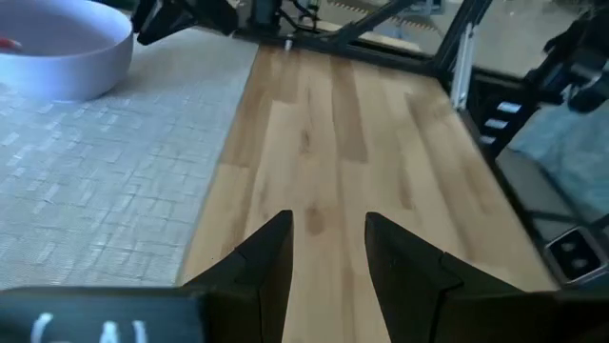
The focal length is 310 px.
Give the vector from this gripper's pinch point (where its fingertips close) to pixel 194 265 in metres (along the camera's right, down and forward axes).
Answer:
(-0.100, 0.053, 0.137)

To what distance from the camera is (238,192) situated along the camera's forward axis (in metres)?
0.310

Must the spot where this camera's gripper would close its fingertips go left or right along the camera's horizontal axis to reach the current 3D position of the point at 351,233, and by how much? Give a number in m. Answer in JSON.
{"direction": "right", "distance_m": 0.034}

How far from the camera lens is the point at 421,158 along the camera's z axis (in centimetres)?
41.9

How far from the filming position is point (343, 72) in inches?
22.09

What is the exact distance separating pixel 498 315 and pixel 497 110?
2.430 feet

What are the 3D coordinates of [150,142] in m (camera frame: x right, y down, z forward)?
(-0.170, -0.036, 0.334)

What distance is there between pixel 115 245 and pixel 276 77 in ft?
1.129

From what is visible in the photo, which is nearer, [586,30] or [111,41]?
[111,41]

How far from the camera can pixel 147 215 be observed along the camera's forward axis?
26.9 centimetres

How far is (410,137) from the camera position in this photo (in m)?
0.451

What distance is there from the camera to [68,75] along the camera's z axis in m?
0.302

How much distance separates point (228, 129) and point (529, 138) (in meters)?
2.941

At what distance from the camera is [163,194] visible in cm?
28.9

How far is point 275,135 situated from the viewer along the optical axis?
1.274 ft

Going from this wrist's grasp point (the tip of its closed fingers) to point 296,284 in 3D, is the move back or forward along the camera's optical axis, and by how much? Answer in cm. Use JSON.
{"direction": "forward", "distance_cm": 14.4}

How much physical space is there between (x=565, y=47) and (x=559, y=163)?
213.6 centimetres

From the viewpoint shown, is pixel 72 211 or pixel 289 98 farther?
pixel 289 98

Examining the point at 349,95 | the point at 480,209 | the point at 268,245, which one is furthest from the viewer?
the point at 349,95

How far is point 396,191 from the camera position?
0.360 metres

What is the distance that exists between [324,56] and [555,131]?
101.49 inches

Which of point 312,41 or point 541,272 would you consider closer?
point 541,272

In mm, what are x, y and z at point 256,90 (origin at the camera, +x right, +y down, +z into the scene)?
(-74, -125, 453)

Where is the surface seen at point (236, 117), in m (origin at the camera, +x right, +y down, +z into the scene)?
(-0.091, -0.075, 0.398)

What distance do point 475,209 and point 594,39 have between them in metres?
0.460

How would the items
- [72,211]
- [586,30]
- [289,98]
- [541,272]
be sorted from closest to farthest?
[72,211] → [541,272] → [289,98] → [586,30]

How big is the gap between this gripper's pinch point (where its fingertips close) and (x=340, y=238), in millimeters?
192
